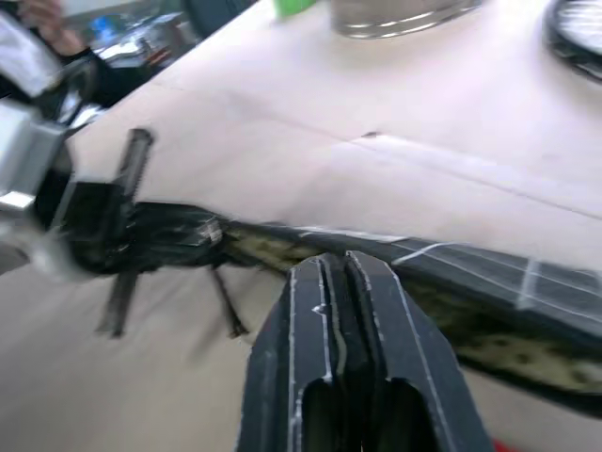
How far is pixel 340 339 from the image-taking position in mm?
64

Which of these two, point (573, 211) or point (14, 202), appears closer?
point (14, 202)

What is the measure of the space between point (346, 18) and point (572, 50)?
0.23m

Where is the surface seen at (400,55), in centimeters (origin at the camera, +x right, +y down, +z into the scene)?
(11.1, -18.1, 39.0)

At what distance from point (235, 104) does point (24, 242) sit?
303 millimetres

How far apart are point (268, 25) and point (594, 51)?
1.447ft

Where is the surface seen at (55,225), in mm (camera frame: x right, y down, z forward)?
(-118, 0, 180)

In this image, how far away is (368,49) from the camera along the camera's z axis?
0.42m

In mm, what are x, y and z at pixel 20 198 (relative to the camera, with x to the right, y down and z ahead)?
(-116, -12, 154)

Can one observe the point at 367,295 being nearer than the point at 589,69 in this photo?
Yes

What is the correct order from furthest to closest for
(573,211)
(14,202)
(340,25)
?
(340,25), (573,211), (14,202)

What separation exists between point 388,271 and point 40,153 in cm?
15.8

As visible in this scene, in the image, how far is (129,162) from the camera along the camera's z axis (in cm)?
21.1

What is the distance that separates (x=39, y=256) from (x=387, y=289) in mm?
187

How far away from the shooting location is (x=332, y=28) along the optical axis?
476 millimetres

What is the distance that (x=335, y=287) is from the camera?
0.246ft

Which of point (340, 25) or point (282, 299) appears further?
point (340, 25)

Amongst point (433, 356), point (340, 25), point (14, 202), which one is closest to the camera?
point (433, 356)

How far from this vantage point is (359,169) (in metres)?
0.30

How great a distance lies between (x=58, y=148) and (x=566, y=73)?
35.2 centimetres

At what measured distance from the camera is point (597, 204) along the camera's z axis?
211 mm

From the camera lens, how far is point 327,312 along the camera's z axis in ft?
0.22

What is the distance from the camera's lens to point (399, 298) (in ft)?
0.23
